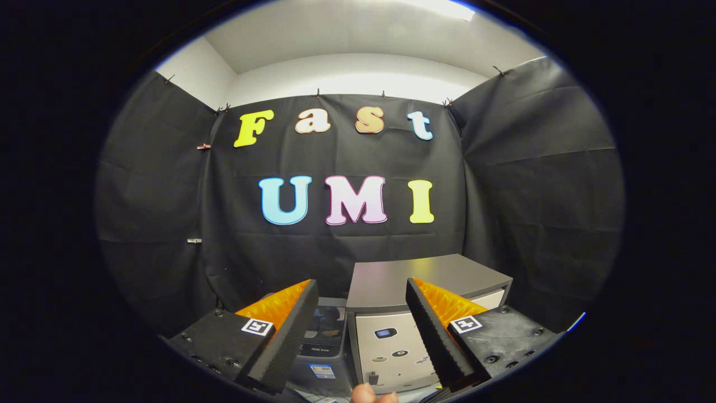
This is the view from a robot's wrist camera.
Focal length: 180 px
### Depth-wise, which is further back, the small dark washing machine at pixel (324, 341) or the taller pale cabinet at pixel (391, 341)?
the small dark washing machine

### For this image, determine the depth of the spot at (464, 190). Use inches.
approximately 42.5 in

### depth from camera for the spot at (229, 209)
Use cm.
approximately 90.0 cm

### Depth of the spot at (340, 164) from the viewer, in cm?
approximately 104.2 cm

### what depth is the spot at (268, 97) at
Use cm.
approximately 101.4 cm

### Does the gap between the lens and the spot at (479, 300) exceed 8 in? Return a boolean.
true

